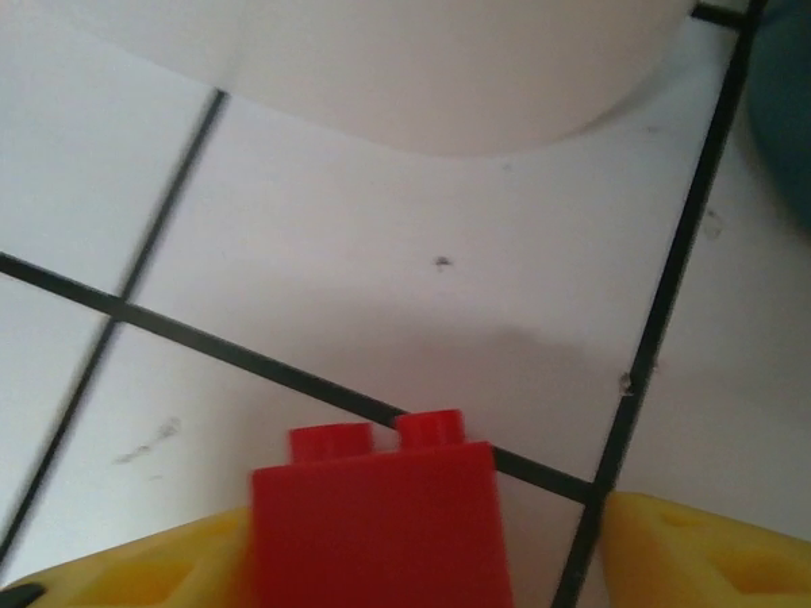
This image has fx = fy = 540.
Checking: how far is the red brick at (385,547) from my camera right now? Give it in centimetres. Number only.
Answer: 6.6
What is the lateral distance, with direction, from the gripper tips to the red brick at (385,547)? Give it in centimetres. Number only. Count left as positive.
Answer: 0.8
